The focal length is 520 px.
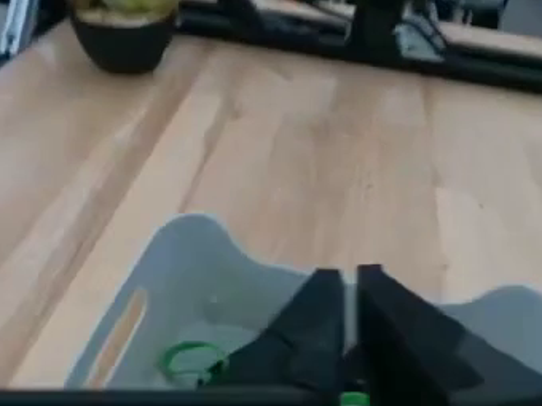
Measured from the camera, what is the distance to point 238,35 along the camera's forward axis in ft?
1.92

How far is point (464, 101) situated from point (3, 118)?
44.2 centimetres

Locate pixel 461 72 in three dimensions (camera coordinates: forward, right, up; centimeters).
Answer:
(56.4, 21.4, 14.6)

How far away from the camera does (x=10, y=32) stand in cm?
53.0

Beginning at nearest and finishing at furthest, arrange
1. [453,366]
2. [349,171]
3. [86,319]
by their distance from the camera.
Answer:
[453,366] → [86,319] → [349,171]

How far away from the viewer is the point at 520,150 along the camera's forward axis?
47.5 cm

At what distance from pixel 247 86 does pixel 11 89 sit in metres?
0.22

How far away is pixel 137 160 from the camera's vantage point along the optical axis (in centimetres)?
41.3

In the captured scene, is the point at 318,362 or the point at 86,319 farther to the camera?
the point at 86,319

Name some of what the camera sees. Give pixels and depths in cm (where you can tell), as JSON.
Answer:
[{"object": "bin", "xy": [166, 290], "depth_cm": 25.7}, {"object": "green band", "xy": [192, 363]}]

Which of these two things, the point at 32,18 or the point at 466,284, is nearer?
the point at 466,284

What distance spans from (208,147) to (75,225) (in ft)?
0.42

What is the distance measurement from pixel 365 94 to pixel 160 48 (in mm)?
210

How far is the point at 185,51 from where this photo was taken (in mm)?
562

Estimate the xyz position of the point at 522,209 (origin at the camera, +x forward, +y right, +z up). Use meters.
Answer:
(0.409, 0.205, -0.005)

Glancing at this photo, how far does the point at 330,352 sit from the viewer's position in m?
0.07

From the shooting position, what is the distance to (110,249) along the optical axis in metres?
0.34

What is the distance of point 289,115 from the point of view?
0.48 meters
